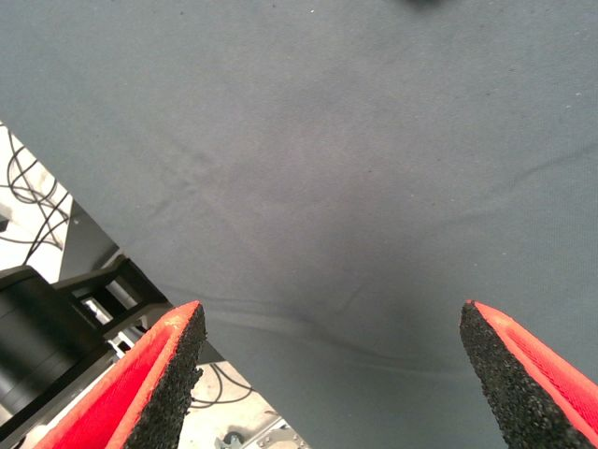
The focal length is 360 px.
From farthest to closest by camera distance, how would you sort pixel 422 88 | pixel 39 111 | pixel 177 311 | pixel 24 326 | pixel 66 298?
pixel 66 298 > pixel 24 326 > pixel 39 111 > pixel 422 88 > pixel 177 311

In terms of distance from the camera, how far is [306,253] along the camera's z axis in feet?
0.715

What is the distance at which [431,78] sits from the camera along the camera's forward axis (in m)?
0.187

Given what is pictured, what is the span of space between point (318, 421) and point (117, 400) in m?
0.205

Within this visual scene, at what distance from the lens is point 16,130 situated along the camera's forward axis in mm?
225

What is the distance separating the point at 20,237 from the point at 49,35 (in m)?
1.648

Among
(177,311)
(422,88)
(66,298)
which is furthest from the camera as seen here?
(66,298)

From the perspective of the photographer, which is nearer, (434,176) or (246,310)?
(434,176)

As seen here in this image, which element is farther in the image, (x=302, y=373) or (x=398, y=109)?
(x=302, y=373)

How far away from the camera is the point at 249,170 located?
0.693ft

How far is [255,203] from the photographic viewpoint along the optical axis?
21.5 cm

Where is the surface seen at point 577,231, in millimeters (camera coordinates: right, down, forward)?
(152, 0, 194)

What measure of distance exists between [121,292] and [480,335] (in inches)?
33.96

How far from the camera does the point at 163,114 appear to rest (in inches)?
8.29

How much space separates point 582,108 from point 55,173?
0.305m

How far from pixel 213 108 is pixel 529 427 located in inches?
7.82

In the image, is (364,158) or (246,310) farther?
(246,310)

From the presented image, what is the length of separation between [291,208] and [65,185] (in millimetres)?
147

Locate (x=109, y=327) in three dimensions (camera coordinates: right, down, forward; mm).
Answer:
(-318, 160, 596)

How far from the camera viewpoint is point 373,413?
23.5cm

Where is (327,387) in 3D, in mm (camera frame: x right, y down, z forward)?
(18, 102, 235)

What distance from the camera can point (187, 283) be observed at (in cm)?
23.3

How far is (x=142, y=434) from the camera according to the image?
0.064 m
